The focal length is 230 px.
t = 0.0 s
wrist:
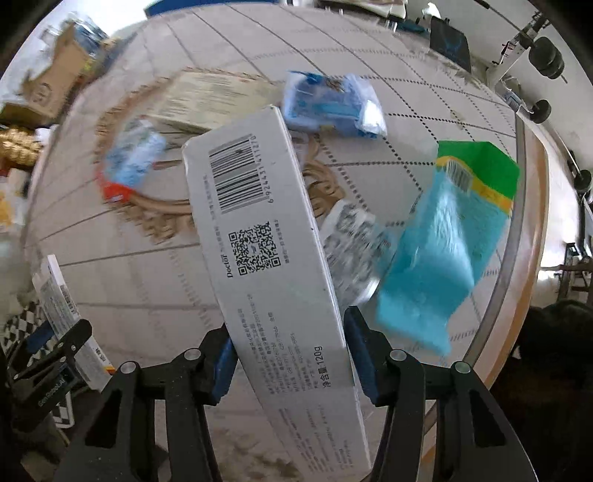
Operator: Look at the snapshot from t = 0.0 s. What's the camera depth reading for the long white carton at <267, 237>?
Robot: About 84 mm.
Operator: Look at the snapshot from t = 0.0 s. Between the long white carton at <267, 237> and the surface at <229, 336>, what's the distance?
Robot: About 45 mm.
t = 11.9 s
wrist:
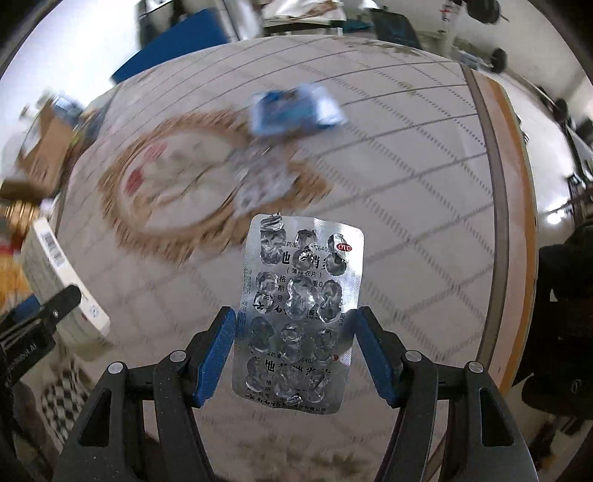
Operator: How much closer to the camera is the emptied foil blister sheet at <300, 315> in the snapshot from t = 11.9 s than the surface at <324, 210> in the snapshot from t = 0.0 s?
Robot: 67 mm.
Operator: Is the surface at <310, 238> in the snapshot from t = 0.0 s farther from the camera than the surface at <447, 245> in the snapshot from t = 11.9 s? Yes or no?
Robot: No.
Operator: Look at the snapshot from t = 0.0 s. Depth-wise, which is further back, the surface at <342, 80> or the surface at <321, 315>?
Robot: The surface at <342, 80>.
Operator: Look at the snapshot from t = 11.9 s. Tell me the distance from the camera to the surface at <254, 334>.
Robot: About 109 mm.
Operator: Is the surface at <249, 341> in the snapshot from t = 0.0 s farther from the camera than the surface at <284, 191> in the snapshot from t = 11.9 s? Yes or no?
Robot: No.
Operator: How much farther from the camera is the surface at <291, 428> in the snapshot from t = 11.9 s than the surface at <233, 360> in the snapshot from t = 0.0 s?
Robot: 97 mm.
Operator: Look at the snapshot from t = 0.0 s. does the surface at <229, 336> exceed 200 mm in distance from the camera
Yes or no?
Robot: No.
